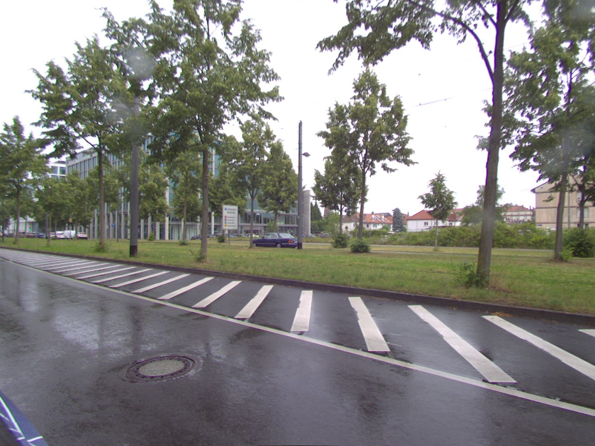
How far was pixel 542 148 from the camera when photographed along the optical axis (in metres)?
17.9

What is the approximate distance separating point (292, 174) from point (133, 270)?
31.1 meters

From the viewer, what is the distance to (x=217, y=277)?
437 inches

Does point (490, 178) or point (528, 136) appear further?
point (528, 136)

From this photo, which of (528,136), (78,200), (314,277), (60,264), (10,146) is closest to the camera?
(314,277)

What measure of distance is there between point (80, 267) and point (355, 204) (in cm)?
2696

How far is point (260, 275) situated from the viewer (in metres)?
10.4

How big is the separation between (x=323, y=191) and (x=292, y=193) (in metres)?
6.92

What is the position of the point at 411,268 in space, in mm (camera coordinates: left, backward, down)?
(-4015, -13080, 1554)

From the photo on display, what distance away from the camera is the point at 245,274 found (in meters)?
10.6

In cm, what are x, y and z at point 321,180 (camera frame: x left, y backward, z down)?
(-240, -3703, -413)

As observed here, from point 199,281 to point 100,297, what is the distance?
13194 mm

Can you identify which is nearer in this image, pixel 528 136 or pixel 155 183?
pixel 528 136

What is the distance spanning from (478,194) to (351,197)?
1997 inches

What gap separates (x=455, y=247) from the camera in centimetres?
3947

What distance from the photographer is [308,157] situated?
2639cm

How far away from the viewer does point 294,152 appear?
85.3 feet

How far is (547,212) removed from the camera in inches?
2667

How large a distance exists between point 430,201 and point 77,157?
86.5ft

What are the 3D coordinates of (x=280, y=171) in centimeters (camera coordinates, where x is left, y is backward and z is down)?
(139, -3036, -409)

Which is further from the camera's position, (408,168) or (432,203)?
(432,203)

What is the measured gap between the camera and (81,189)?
179ft

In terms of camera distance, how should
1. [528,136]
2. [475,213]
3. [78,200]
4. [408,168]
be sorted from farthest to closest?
1. [475,213]
2. [78,200]
3. [408,168]
4. [528,136]
